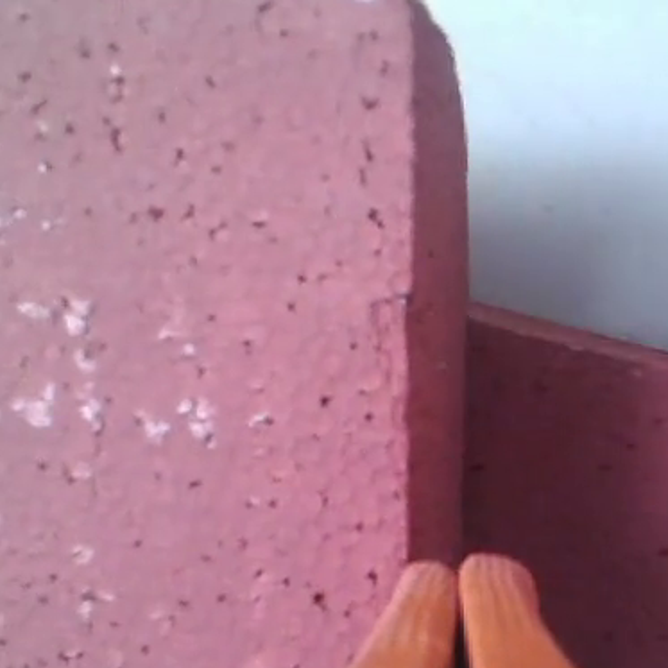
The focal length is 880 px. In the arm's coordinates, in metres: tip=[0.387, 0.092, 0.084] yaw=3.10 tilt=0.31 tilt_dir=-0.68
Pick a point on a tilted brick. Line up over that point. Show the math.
Tilted brick: pixel (165, 357)
Spot straight below the gripper: (528, 512)
Gap right in the image: about -0.045 m
Gap up in the image: about 0.034 m
Image right, in the arm's axes = (cos(yaw), sin(yaw)) = (cos(3.10), sin(3.10)) = (-0.999, 0.042)
Image up, in the arm's axes = (-sin(yaw), cos(yaw)) = (-0.042, -0.999)
Move = gap right * image right + gap up * image up = -0.045 * (-0.999, 0.042) + 0.034 * (-0.042, -0.999) = (0.044, -0.036) m
Goal = tip + move = (0.387, 0.092) + (0.044, -0.036) = (0.431, 0.056) m
Distance to move = sqrt(0.044^2 + (-0.036)^2) = 0.057 m
Already lined up (within 0.02 m)? 0.057 >= 0.02, so no
